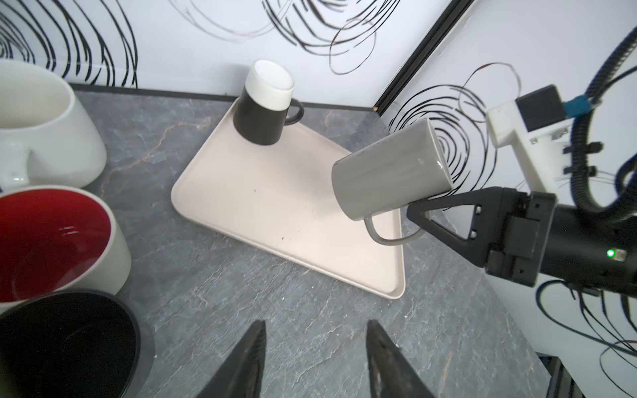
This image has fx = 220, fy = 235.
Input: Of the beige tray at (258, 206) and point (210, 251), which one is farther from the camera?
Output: the beige tray at (258, 206)
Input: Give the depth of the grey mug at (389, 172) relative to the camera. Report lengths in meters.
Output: 0.230m
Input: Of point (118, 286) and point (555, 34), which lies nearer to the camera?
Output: point (118, 286)
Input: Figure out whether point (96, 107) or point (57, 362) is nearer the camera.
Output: point (57, 362)
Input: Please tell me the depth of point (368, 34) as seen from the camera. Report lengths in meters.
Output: 0.493m
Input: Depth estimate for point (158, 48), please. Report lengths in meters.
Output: 0.347m
